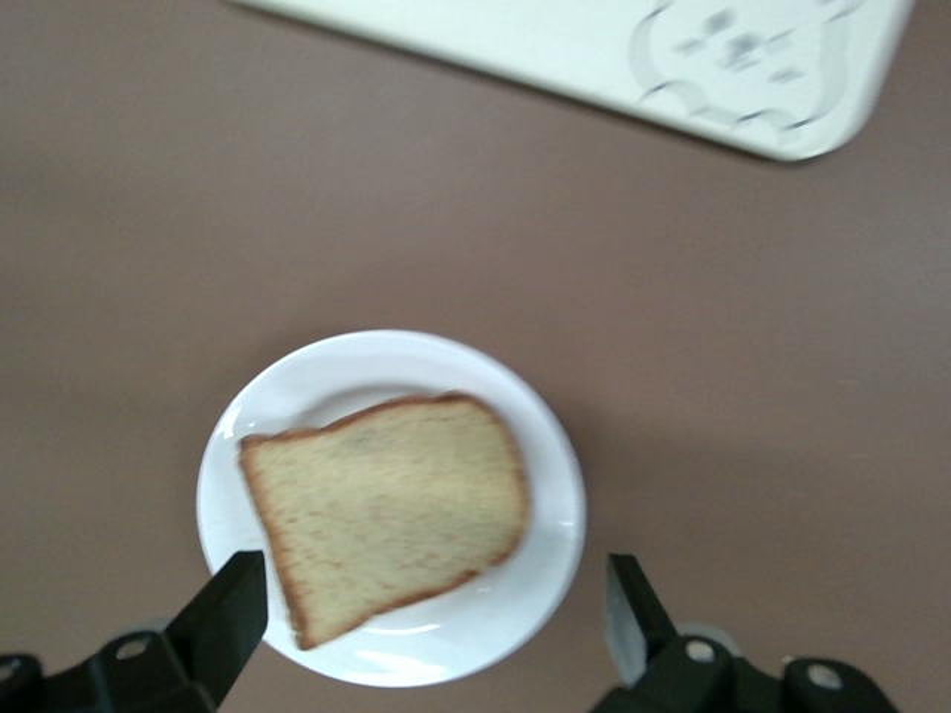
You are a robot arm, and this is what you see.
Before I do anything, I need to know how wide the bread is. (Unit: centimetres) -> 14.2 cm
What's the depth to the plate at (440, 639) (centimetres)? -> 36.3 cm
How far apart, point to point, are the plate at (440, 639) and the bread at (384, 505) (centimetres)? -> 11.4 cm
